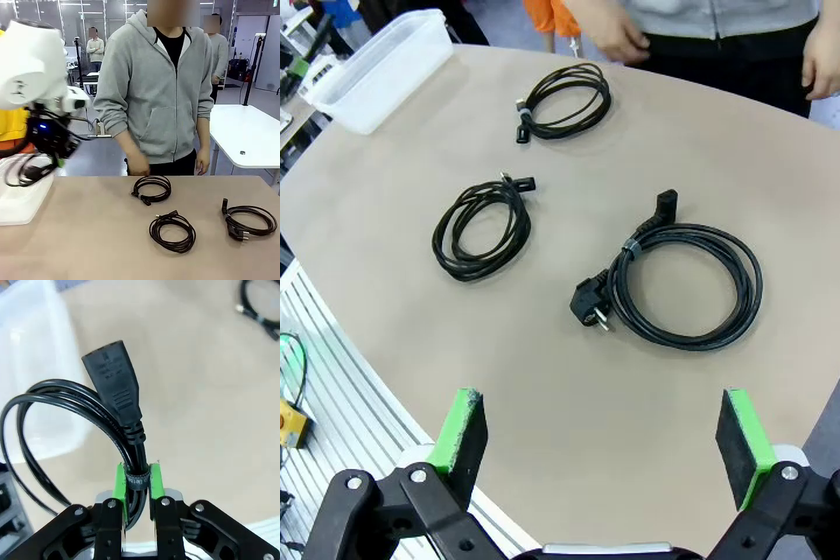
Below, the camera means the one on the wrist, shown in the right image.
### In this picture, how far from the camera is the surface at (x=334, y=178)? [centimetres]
About 79.9 cm.

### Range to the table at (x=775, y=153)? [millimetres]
Close to 462 mm.

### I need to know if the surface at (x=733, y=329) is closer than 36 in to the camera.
Yep.

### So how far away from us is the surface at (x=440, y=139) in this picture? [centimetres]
Somewhere near 70.7 cm.

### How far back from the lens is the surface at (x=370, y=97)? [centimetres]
Maybe 75.8 cm.

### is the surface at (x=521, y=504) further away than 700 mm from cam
Nope.

